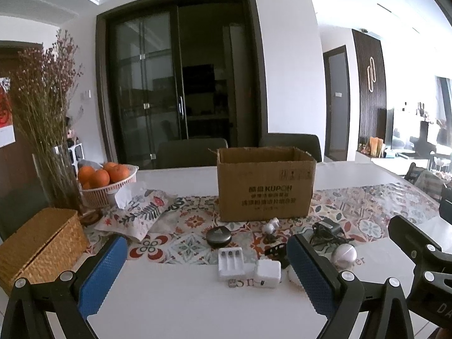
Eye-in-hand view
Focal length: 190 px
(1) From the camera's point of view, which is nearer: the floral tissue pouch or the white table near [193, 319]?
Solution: white table
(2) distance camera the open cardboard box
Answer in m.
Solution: 0.416
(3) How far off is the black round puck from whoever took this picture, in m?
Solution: 0.386
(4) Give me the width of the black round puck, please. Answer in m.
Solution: 0.053
